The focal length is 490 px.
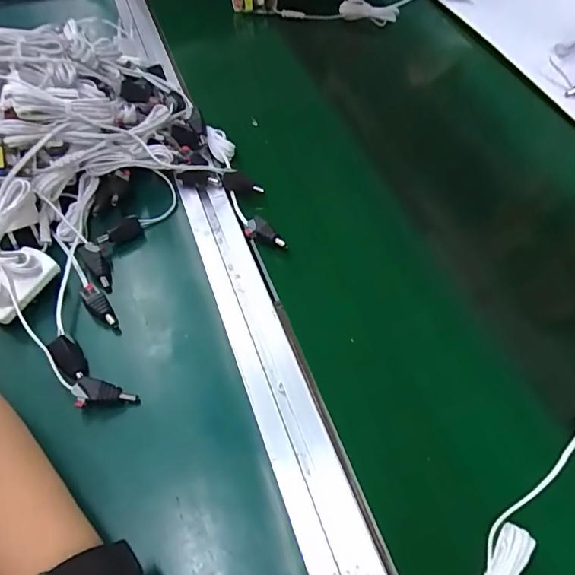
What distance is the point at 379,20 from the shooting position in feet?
2.092

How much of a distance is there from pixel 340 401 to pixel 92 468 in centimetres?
55.3

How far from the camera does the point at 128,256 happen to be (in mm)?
416

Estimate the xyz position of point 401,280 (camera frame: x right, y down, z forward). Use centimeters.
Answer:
(16.7, -1.1, 72.5)

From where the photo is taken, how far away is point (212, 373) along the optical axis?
1.125 ft

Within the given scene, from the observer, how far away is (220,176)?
44.6 cm

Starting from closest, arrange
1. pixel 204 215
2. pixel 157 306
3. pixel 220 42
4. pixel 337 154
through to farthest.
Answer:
1. pixel 157 306
2. pixel 204 215
3. pixel 337 154
4. pixel 220 42

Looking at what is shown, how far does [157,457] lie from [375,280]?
0.467m

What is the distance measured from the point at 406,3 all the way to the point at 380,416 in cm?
61.9

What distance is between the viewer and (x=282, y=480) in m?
0.302

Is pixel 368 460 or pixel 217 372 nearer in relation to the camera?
pixel 217 372

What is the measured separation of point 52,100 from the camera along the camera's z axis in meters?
0.390

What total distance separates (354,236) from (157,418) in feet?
1.326

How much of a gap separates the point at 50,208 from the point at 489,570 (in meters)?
0.413

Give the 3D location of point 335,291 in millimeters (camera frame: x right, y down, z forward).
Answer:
(70, 6, 721)

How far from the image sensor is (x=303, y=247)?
2.132 feet

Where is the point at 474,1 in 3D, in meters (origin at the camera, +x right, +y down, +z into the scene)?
(0.258, -0.394, 0.674)

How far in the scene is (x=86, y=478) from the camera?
1.023 ft

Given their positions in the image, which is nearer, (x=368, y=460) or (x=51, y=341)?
(x=51, y=341)

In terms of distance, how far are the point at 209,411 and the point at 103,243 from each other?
0.565 ft

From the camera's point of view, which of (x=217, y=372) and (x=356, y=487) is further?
(x=217, y=372)

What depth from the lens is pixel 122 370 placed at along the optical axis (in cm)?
34.6

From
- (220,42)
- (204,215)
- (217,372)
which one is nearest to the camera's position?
(217,372)
